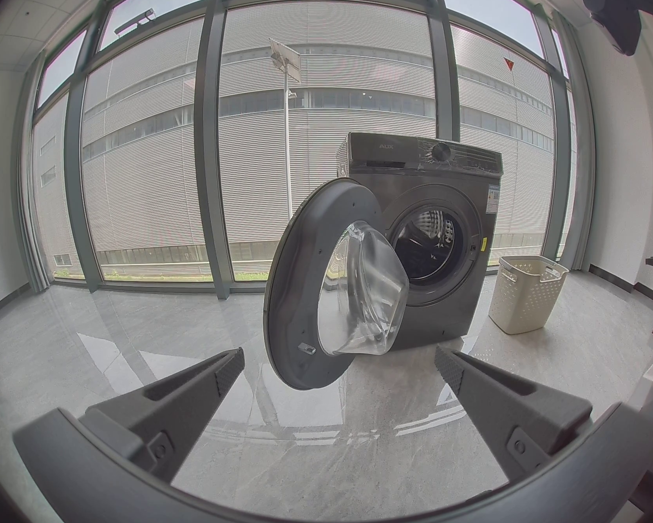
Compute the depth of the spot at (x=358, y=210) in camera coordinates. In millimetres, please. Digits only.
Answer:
382
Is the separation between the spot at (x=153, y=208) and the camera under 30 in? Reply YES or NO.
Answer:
NO
